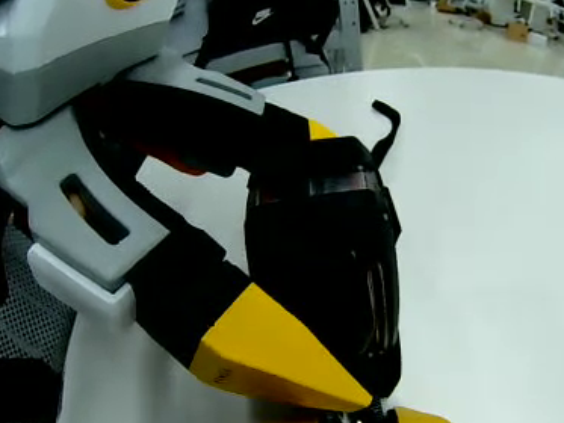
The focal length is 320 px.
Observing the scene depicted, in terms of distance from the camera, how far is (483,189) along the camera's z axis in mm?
190

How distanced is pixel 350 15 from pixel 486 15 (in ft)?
11.954

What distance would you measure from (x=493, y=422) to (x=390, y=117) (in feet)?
0.862

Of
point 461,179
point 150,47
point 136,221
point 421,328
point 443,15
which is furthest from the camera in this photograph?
point 443,15

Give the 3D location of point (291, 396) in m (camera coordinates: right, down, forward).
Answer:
(0.000, 0.049, 0.076)

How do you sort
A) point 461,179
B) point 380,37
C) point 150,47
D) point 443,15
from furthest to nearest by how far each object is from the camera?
point 443,15
point 380,37
point 461,179
point 150,47

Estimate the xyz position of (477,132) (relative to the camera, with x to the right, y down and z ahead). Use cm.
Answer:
(16.8, -7.7, 24.1)

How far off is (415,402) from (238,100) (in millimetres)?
152

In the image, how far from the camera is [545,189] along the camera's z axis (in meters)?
0.177

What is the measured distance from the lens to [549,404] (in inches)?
3.38

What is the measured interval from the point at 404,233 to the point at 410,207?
0.073ft

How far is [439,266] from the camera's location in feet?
0.515

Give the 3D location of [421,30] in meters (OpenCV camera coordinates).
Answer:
(1.333, -1.994, 2.804)

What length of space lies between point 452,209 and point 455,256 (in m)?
0.039

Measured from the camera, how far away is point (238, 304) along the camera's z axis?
7.6cm

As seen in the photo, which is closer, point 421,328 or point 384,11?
point 421,328

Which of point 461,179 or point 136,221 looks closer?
point 136,221

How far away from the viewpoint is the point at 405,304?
0.147 metres

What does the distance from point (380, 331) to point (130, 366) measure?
0.499 feet

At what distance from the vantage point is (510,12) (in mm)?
2596

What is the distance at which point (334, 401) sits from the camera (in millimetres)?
76

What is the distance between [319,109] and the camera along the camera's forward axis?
32.7cm

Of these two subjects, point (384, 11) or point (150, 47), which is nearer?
point (150, 47)
